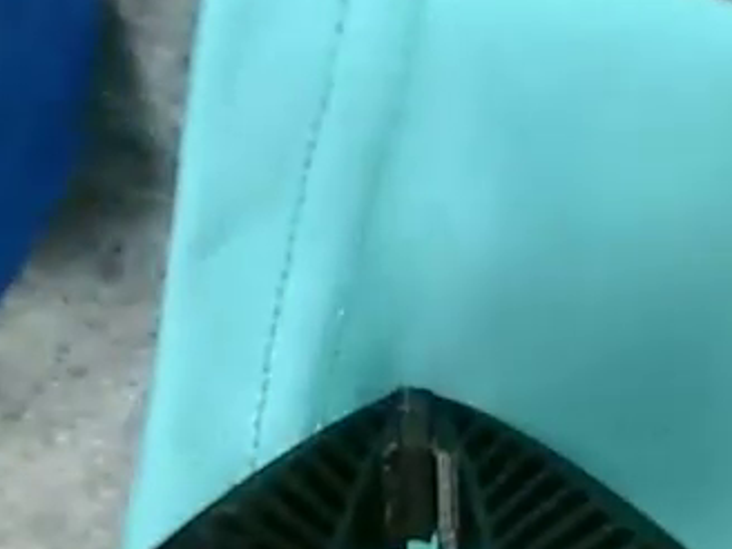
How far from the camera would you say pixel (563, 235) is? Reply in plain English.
The camera is 4.4 inches from pixel (563, 235).

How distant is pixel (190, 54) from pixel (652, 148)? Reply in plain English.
My estimate is 2.0 inches.

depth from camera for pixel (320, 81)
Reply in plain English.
Estimated at 4.2 inches.

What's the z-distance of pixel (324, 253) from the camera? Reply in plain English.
It's about 4.5 inches away.

